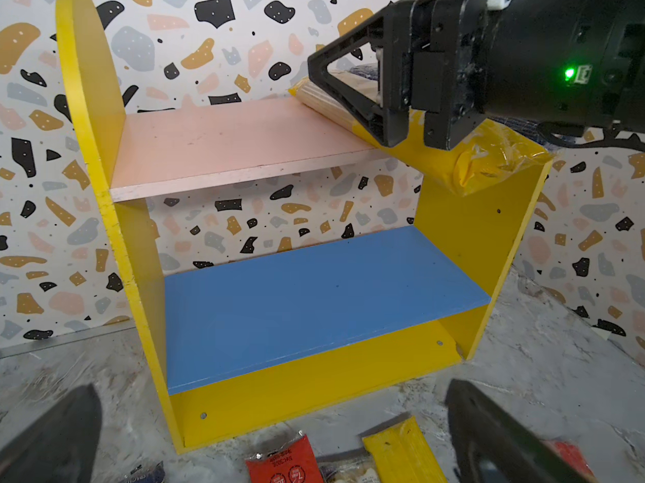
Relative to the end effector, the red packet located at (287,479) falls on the right.
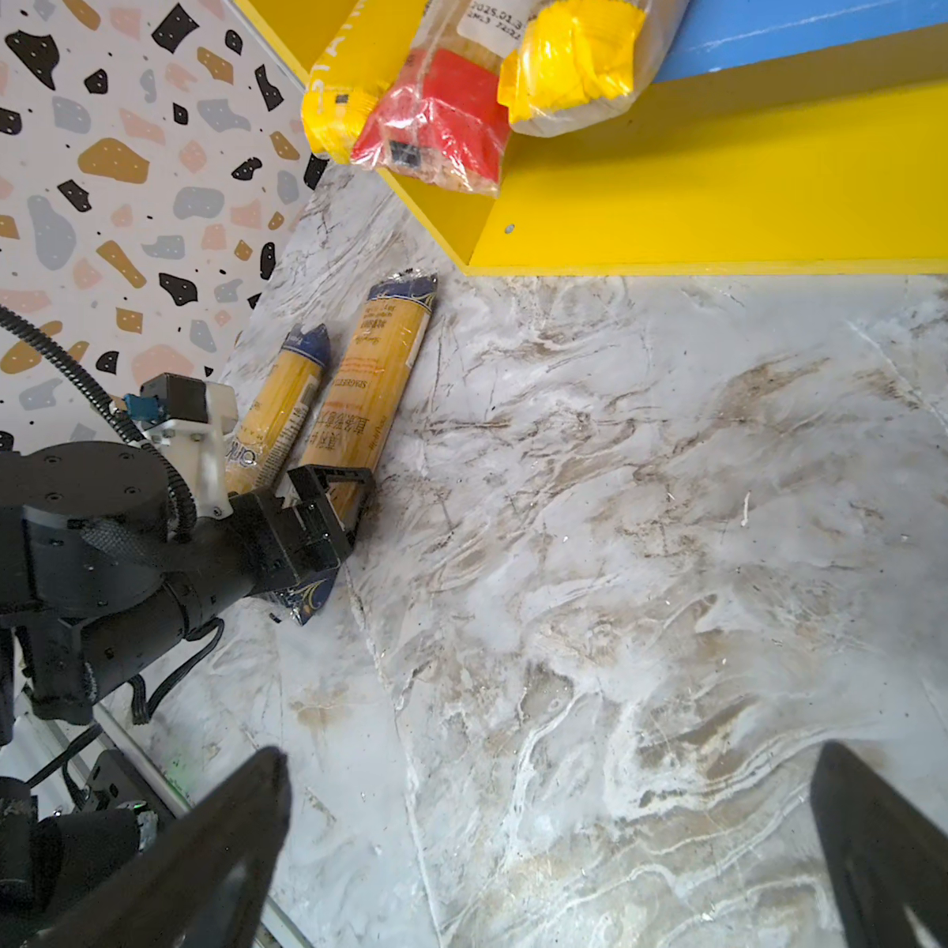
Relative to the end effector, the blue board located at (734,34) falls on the right.
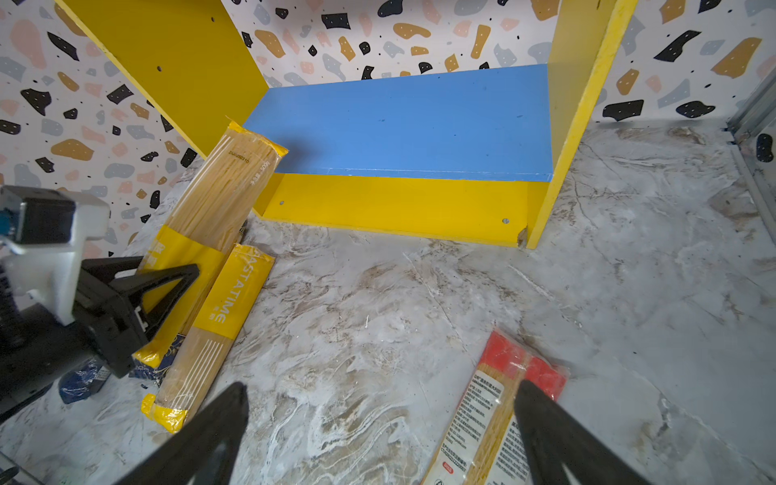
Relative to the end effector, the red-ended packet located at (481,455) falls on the right.
